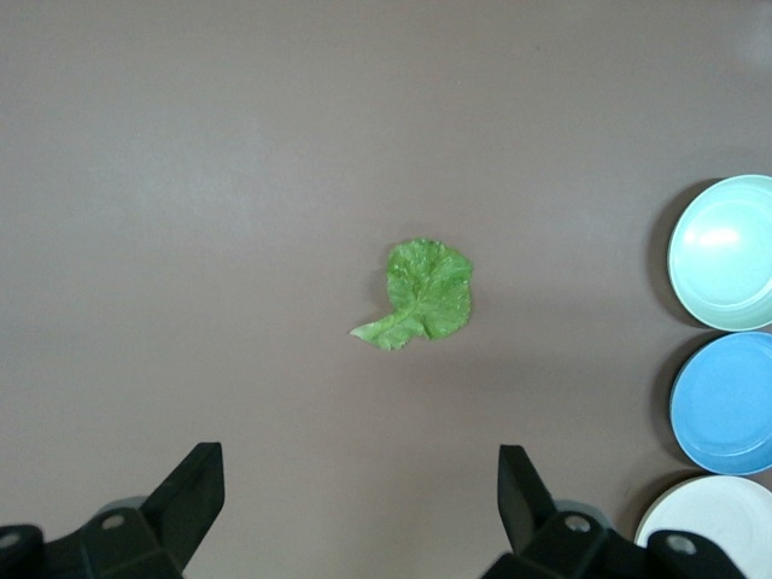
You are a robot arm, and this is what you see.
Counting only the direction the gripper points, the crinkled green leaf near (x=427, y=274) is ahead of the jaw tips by 0.43 m.
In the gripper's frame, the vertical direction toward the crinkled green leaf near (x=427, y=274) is up.
